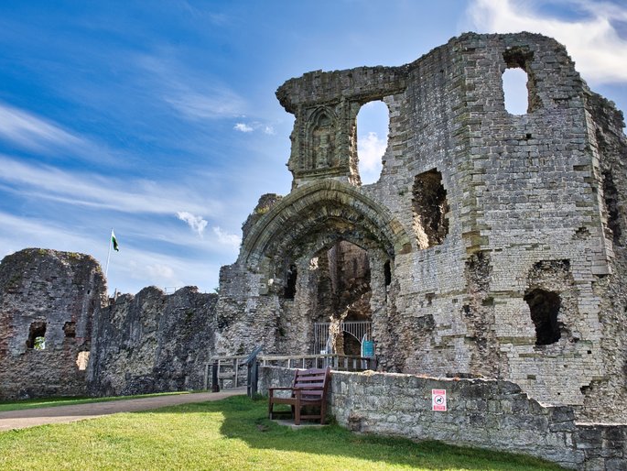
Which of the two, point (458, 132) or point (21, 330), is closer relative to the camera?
point (458, 132)

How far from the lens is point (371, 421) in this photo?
814 cm

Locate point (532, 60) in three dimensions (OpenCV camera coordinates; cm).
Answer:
(578, -460, 1440)

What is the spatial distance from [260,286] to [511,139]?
349 inches

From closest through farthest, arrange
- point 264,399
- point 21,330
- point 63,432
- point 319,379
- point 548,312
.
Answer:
point 63,432
point 319,379
point 264,399
point 548,312
point 21,330

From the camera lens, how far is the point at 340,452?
691cm

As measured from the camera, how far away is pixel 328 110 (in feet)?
58.7

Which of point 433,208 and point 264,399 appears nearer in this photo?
point 264,399

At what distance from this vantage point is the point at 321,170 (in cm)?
1726

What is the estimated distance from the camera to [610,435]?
23.0 ft

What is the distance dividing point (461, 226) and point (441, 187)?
8.15ft

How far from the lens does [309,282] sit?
1871 cm

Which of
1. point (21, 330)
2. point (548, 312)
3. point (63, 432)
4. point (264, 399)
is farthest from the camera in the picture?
point (21, 330)

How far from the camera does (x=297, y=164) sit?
17.7m

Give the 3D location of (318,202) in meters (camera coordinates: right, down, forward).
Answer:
(0.15, -1.06, 17.39)

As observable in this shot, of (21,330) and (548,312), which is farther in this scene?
(21,330)

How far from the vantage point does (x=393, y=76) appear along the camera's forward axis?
1679 cm

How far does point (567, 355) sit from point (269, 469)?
8590mm

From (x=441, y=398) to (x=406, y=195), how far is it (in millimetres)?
8738

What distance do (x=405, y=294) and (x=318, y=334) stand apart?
15.7 feet

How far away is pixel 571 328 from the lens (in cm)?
1211

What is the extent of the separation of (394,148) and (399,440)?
10.0 metres

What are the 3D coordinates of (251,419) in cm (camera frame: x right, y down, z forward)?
(-105, 311, 932)
